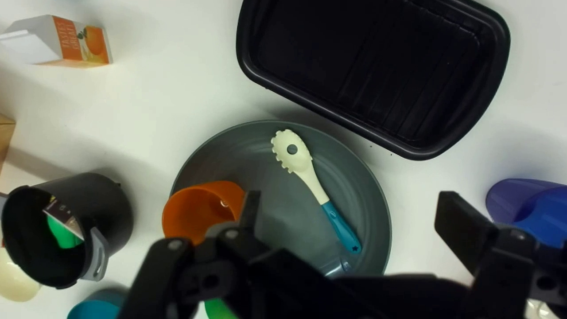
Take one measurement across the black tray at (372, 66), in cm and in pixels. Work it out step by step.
Actual size ≈ 23.9 cm
Edge pixels: (251, 80), (501, 80)
Size in the image = 501 - 251 = 250 px
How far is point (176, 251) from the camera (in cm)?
10.4
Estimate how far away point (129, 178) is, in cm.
41.0
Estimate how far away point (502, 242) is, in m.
0.111
